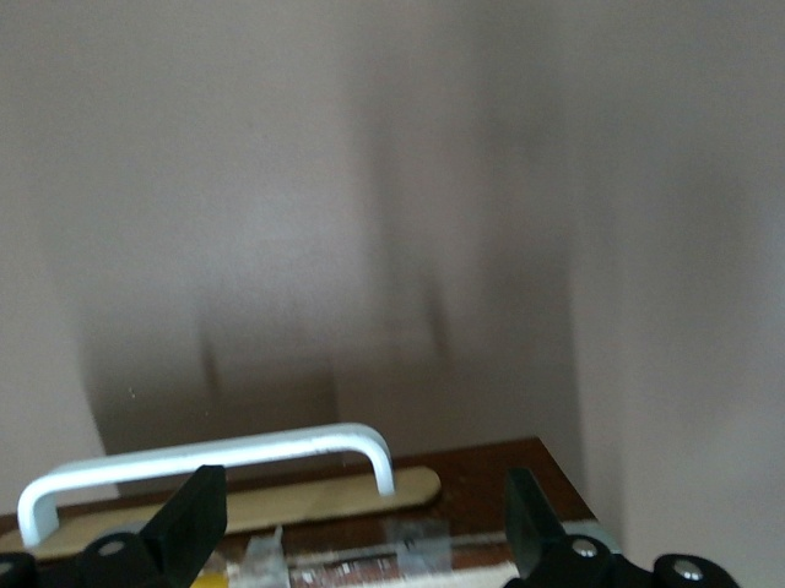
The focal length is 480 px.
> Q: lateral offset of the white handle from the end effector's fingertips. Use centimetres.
15.1 left
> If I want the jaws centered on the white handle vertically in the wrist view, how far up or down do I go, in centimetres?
3.8 down
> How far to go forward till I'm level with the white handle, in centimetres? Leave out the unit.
4.4
